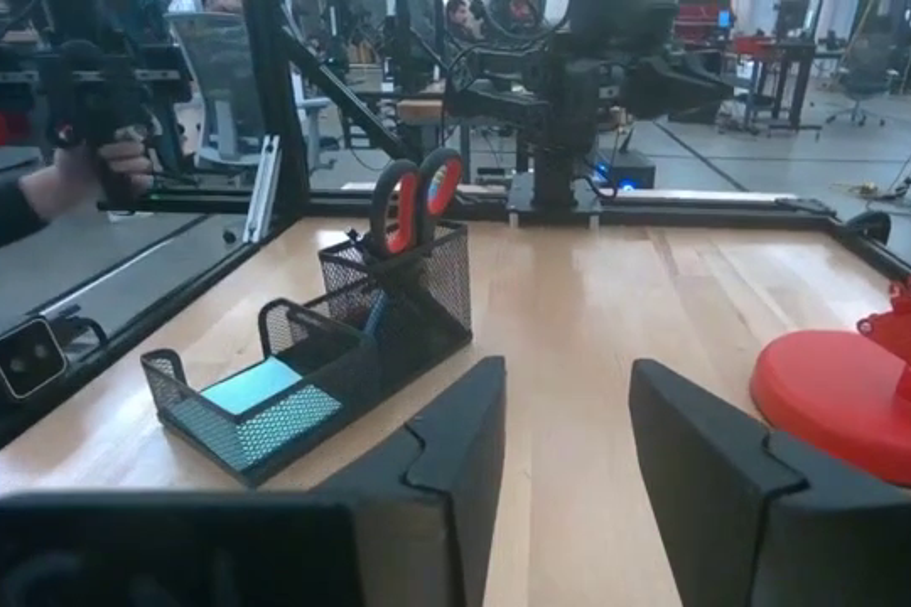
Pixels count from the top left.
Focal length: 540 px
<question>Under 100 millimetres from my fingertips to the red-handled scissors near 425,182? Answer in JSON.</question>
<answer>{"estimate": false}</answer>
